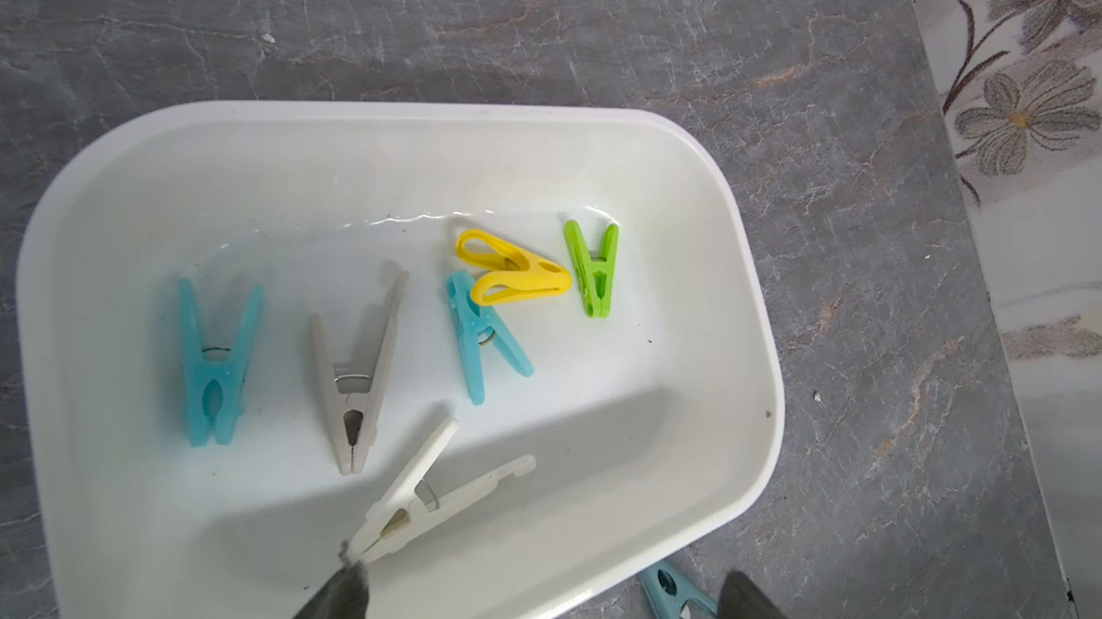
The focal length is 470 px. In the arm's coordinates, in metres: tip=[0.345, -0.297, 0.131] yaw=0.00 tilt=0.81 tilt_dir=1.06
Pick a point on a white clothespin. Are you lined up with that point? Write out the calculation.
White clothespin: pixel (402, 518)
Where the gripper would land if lowered straight down: (418, 514)
Offset right in the picture ~ -0.005 m
Offset up in the picture ~ -0.002 m
Picture right, in the arm's axes = (cos(yaw), sin(yaw)) = (cos(0.00), sin(0.00)) = (1.000, 0.000)
Picture up, in the arm's axes = (-sin(yaw), cos(yaw)) = (0.000, 1.000)
Move = offset right * picture right + offset up * picture up = -0.005 * (1.000, 0.000) + (-0.002) * (0.000, 1.000) = (-0.005, -0.002) m
Target = tip + move = (0.345, -0.297) + (-0.005, -0.002) = (0.340, -0.299) m
Distance to move = sqrt((-0.005)**2 + (-0.002)**2) = 0.005 m
Lined up (within 0.02 m)? 0.005 < 0.02, so yes
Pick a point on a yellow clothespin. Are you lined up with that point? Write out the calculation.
Yellow clothespin: pixel (528, 276)
Where the gripper would land if lowered straight down: (418, 514)
Offset right in the picture ~ 0.042 m
Offset up in the picture ~ 0.094 m
Picture right, in the arm's axes = (cos(yaw), sin(yaw)) = (cos(0.00), sin(0.00)) = (1.000, 0.000)
Picture up, in the arm's axes = (-sin(yaw), cos(yaw)) = (0.000, 1.000)
Move = offset right * picture right + offset up * picture up = 0.042 * (1.000, 0.000) + 0.094 * (0.000, 1.000) = (0.042, 0.094) m
Target = tip + move = (0.345, -0.297) + (0.042, 0.094) = (0.387, -0.203) m
Distance to move = sqrt(0.042**2 + 0.094**2) = 0.103 m
Lined up (within 0.02 m)? 0.103 >= 0.02, so no
